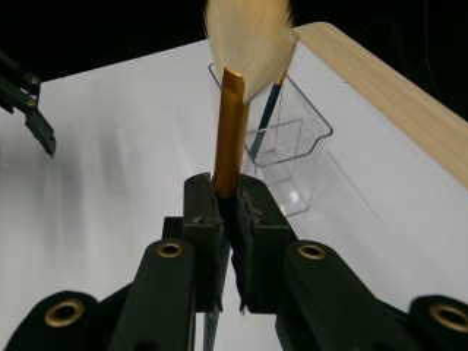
How long is the gold ferrule near (234, 108), measured along its longest visible side (cm)?
=> 3.6
